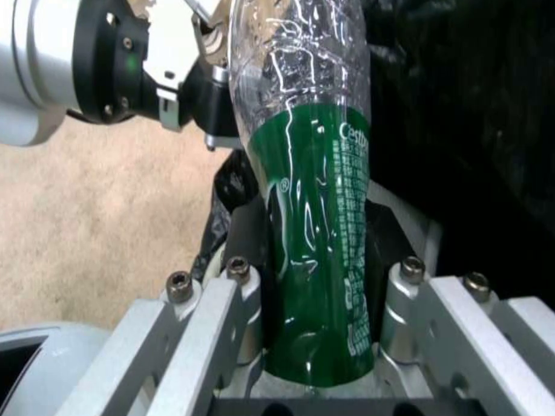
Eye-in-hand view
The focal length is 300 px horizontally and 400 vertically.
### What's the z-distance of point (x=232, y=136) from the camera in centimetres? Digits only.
19.4

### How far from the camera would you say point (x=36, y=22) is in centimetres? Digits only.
17.1

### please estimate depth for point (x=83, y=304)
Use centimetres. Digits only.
69.4

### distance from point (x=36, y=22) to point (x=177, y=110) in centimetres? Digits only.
8.3

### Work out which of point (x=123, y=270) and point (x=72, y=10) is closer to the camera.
point (x=72, y=10)

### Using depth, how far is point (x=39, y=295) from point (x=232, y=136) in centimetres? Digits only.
81.3

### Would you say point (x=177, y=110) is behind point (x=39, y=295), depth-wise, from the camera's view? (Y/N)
N.

